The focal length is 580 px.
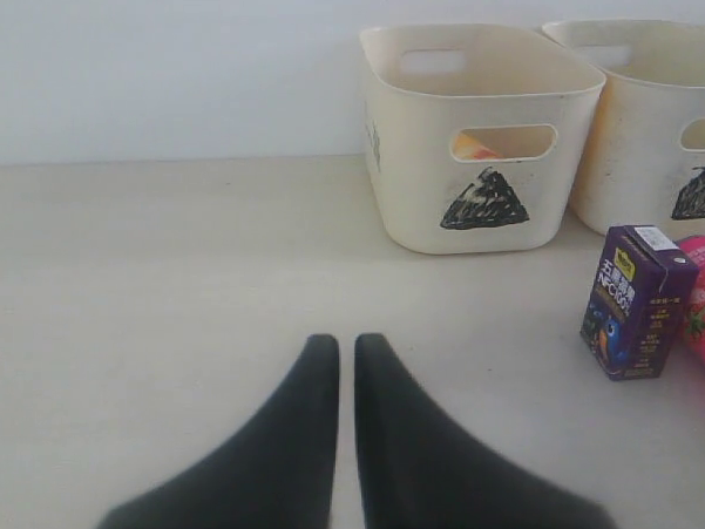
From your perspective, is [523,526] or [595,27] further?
[595,27]

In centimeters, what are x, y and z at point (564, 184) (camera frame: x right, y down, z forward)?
(17.4, -6.6, 47.4)

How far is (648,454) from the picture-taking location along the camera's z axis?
33.3 cm

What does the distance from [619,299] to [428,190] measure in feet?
0.535

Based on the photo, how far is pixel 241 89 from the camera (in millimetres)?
639

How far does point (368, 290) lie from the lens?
46.3cm

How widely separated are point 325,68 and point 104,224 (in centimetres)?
28.6

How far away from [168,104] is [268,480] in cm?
64.2

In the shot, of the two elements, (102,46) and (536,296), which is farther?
(102,46)

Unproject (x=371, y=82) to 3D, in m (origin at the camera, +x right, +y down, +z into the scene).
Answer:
(0.015, -0.149, 0.468)

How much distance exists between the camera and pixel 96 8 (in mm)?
578

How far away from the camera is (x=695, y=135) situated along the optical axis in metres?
0.473

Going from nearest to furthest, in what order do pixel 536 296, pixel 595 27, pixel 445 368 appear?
pixel 445 368
pixel 536 296
pixel 595 27

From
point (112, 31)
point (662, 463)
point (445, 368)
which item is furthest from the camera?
point (112, 31)

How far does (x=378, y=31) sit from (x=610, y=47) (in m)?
0.267

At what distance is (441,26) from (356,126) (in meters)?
0.144

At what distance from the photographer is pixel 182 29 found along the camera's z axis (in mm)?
597

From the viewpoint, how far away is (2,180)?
2.093 ft

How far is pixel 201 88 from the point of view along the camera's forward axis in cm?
63.4

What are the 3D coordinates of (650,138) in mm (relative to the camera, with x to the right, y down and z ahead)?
(232, -98, 452)

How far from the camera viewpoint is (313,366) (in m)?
0.101

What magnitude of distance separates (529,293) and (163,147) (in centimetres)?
44.6

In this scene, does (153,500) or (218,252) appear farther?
(218,252)
